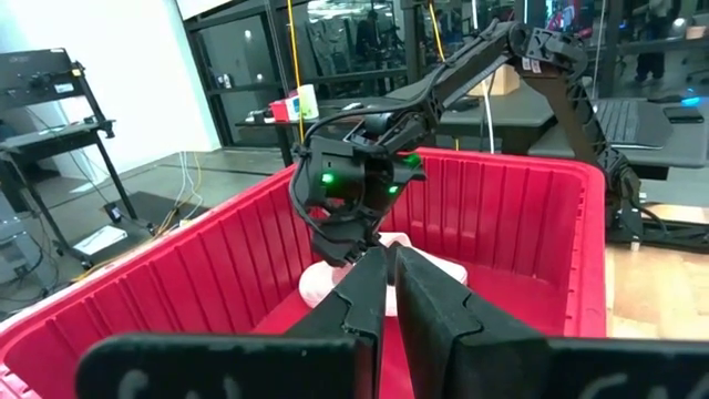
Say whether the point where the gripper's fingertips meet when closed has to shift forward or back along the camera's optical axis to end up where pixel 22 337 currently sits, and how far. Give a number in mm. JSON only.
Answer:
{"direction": "forward", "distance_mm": 198}

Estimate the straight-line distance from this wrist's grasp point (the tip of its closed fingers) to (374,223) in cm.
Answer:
34.4

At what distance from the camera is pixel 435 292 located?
75 millimetres

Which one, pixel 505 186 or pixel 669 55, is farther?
pixel 669 55

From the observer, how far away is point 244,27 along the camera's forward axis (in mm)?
4294

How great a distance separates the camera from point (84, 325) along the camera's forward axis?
0.350m

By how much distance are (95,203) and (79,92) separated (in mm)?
1336

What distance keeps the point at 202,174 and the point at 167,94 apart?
4.251 ft

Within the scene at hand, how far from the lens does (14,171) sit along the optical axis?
2.612 m

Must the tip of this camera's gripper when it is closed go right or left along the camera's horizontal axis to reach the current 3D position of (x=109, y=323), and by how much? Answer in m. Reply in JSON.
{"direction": "left", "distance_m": 0.268}

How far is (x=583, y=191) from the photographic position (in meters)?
0.463

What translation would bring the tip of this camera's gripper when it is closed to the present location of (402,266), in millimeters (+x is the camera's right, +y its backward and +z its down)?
(2, 15, -2)

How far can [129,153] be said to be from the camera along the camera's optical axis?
4.323m

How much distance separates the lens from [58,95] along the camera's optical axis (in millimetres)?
2684

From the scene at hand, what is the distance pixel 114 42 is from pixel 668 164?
4.986 meters

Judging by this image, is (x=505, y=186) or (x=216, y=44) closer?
(x=505, y=186)

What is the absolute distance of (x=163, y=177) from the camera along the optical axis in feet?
13.983

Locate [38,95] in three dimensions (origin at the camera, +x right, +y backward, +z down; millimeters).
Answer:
(-2336, -2594, -783)

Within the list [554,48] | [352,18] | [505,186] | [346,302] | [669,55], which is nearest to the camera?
[346,302]

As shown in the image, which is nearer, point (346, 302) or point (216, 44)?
point (346, 302)

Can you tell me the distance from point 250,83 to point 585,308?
193.51 inches

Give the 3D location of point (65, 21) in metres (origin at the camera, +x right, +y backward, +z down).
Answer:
(-2.950, -3.588, -1.833)

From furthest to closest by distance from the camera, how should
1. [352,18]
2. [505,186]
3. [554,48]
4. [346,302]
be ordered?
[352,18]
[505,186]
[554,48]
[346,302]

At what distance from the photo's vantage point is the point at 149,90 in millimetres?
4388

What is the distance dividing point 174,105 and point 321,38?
2.207 metres

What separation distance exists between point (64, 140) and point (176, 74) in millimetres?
2403

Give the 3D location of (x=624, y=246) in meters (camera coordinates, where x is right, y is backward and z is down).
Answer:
(0.483, -0.644, 0.079)
